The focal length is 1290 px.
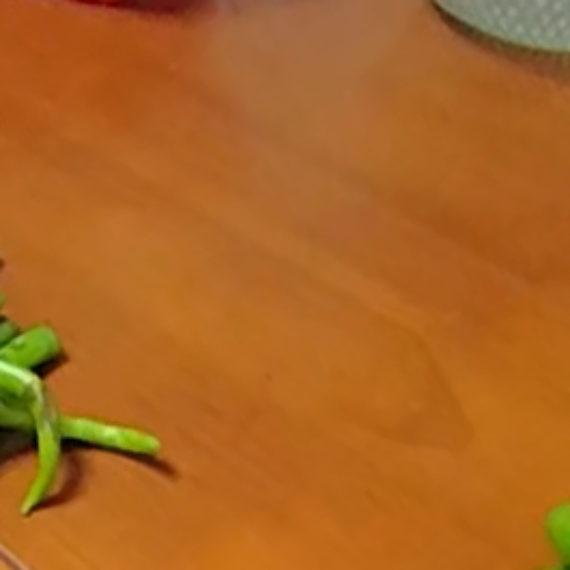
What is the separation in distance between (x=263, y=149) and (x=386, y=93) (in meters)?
0.084

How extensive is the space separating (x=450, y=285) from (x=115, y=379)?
13.8 centimetres

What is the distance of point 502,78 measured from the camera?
651mm

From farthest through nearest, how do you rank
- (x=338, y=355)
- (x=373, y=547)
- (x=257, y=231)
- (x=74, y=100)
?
(x=74, y=100) > (x=257, y=231) > (x=338, y=355) > (x=373, y=547)

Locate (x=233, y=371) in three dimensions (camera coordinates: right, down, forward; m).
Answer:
(-0.018, 0.030, 0.452)

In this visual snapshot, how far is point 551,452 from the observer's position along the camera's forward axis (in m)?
0.436

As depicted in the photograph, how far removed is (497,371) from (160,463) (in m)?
0.127

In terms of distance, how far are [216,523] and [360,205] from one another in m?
0.188

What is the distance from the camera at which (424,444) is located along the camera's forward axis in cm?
43.2

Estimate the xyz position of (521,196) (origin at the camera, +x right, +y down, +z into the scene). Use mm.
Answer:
(101, -38, 564)

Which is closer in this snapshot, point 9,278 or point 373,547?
point 373,547

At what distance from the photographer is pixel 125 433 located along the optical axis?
1.362ft

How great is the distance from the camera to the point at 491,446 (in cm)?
43.5

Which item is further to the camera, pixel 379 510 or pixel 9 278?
pixel 9 278

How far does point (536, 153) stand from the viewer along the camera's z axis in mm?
595

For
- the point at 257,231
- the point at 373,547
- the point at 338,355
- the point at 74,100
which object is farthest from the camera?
the point at 74,100

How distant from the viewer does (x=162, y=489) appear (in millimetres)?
410

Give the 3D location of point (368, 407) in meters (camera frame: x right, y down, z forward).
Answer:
(0.028, 0.041, 0.443)

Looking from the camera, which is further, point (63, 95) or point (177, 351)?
point (63, 95)

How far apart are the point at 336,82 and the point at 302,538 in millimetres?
303

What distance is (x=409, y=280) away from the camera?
0.504 metres

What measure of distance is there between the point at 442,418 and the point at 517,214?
140 millimetres

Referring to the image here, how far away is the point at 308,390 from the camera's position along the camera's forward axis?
0.447m
